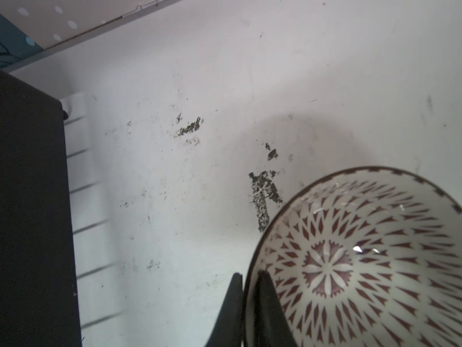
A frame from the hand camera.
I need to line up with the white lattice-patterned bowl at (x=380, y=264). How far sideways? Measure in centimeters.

right: 7.0 cm

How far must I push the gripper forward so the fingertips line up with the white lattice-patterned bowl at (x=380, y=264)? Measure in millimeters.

about 10 mm

